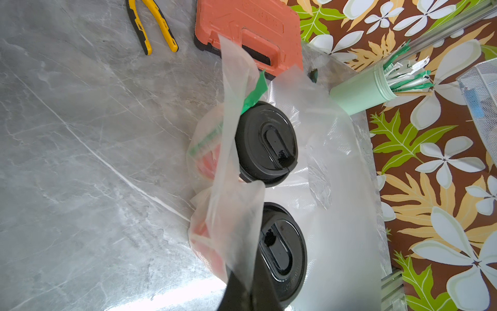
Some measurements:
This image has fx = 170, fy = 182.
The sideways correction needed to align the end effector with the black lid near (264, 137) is 2 cm right.
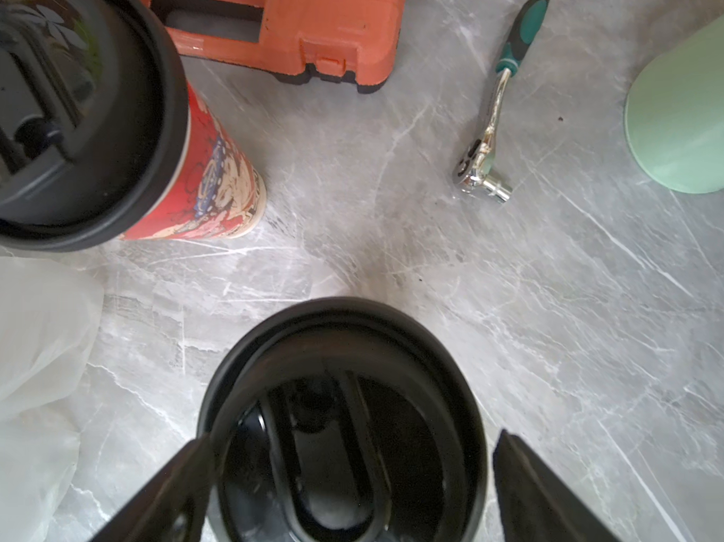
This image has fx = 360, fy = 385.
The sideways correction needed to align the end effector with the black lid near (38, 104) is 9 cm left.
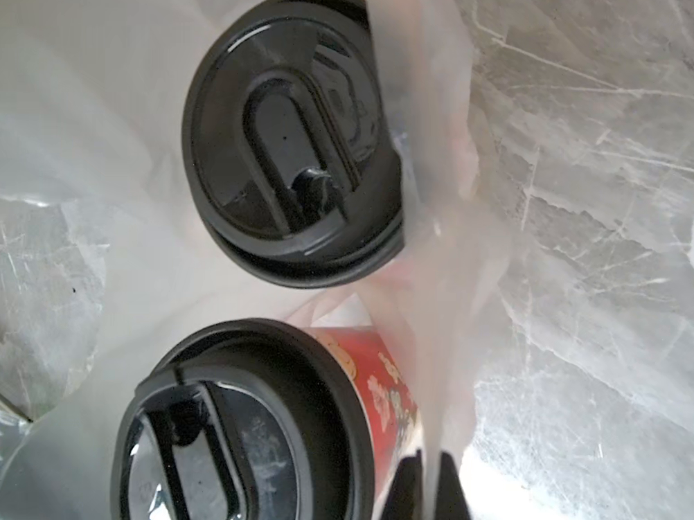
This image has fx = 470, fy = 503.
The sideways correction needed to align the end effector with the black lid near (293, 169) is 4 cm left.
